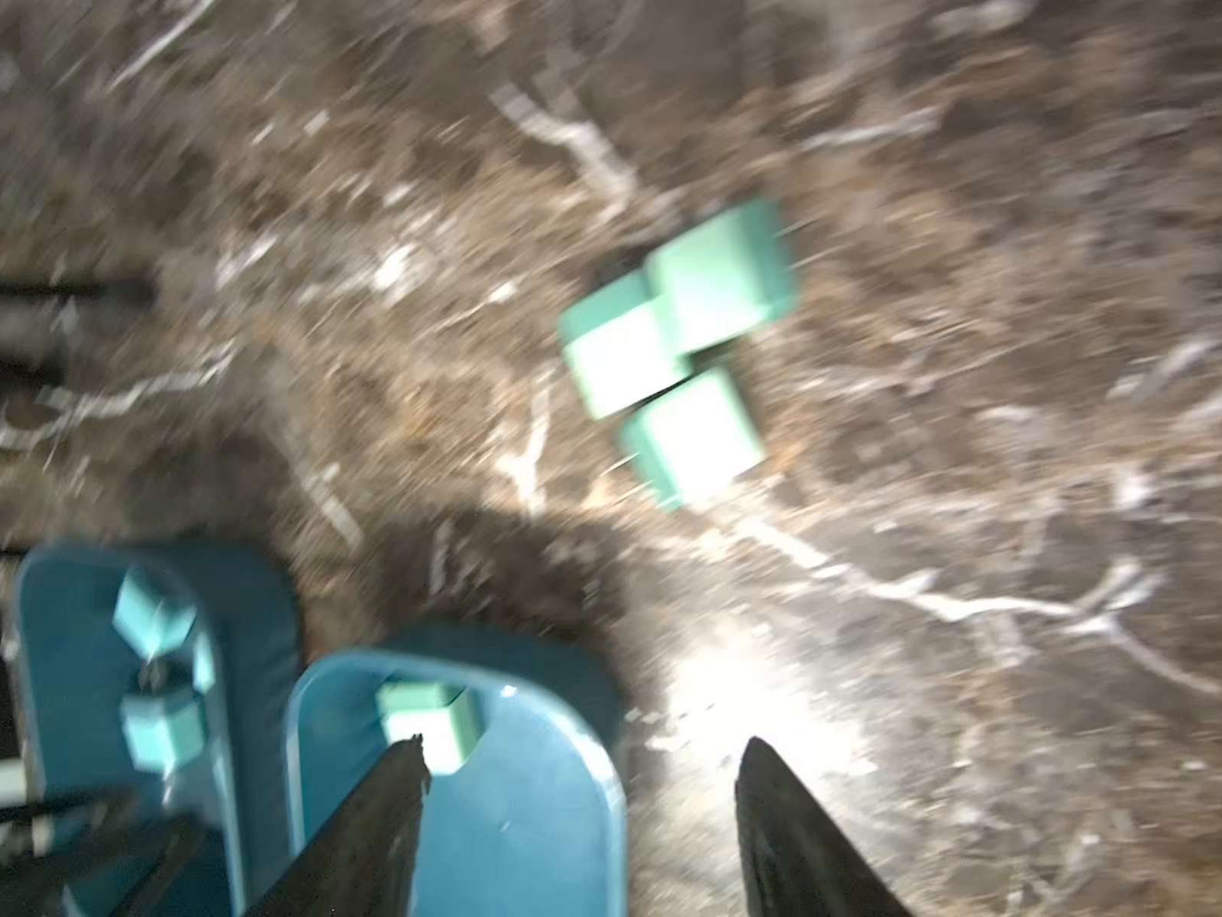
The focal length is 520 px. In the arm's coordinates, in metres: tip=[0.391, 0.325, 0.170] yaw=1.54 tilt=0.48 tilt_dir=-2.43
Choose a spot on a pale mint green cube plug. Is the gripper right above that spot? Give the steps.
Pale mint green cube plug: at (624, 364)
Spot straight below the gripper: (688, 546)
Gap right in the image: about -0.025 m
Gap up in the image: about 0.076 m
Image right, in the arm's axes = (cos(yaw), sin(yaw)) = (cos(1.54), sin(1.54)) = (0.031, 1.000)
Image up, in the arm's axes = (-sin(yaw), cos(yaw)) = (-1.000, 0.031)
Move = gap right * image right + gap up * image up = -0.025 * (0.031, 1.000) + 0.076 * (-1.000, 0.031) = (-0.077, -0.023) m
New position = tip + move = (0.391, 0.325) + (-0.077, -0.023) = (0.314, 0.302) m
Distance to move = sqrt((-0.077)^2 + (-0.023)^2) = 0.080 m
Lined up (within 0.02 m)? 0.080 >= 0.02, so no
